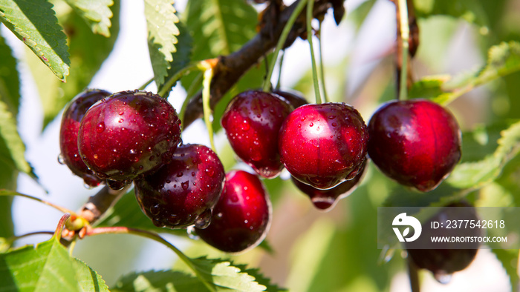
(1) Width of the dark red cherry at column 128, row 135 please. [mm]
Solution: 23mm
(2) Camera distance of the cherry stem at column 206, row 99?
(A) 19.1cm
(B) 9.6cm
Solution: (A)
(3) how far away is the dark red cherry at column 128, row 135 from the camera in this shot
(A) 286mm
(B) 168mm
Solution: (B)
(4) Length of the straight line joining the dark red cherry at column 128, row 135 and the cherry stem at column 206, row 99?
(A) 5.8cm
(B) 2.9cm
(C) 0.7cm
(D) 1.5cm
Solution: (B)
